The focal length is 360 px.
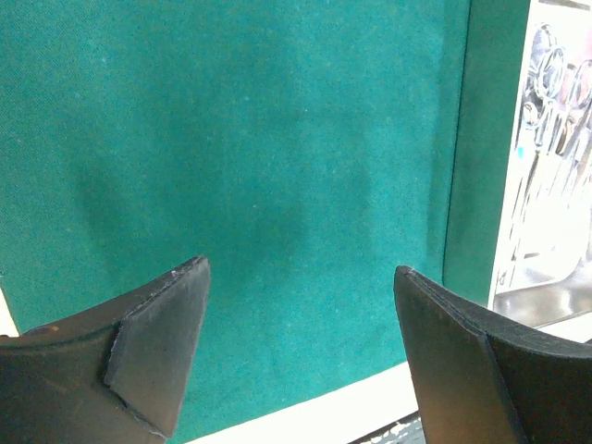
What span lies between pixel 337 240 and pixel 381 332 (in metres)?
0.071

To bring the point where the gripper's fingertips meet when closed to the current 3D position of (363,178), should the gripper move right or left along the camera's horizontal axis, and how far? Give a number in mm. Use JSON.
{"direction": "right", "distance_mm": 35}

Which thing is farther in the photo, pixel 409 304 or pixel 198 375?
pixel 198 375

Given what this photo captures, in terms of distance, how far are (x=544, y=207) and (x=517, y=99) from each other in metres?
0.117

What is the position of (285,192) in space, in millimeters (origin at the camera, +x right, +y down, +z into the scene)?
(-8, -17, 185)

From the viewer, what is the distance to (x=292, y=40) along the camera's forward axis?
0.556 ft

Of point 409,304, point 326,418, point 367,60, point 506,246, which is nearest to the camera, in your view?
point 409,304

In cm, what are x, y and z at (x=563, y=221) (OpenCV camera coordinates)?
(20.2, -0.3, 27.5)

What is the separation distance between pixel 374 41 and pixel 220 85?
0.275 ft

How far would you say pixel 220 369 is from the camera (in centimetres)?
19.2

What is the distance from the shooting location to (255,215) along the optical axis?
181 millimetres

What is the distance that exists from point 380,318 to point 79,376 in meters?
0.188

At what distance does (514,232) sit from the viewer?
25.6 cm

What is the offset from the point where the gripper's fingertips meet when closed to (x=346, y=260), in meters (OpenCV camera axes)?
(0.026, 0.002, 0.059)

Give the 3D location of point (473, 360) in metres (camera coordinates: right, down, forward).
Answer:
(0.038, 0.030, 0.079)

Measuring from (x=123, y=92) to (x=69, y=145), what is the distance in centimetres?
3.1

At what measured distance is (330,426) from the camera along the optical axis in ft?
0.779

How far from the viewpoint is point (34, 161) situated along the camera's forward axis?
0.142 m

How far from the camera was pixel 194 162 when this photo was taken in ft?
0.541

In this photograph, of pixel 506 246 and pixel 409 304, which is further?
pixel 506 246

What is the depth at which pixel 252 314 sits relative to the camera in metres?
0.193

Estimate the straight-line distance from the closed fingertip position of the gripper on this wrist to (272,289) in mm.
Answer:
50

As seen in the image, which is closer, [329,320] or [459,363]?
[459,363]

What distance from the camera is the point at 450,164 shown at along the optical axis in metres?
0.222

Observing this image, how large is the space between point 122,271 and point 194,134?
70mm

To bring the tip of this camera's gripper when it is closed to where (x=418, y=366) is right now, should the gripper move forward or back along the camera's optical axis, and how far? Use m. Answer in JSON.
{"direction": "back", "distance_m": 0.035}

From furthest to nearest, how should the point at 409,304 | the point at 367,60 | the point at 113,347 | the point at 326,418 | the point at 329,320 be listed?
1. the point at 326,418
2. the point at 329,320
3. the point at 367,60
4. the point at 409,304
5. the point at 113,347
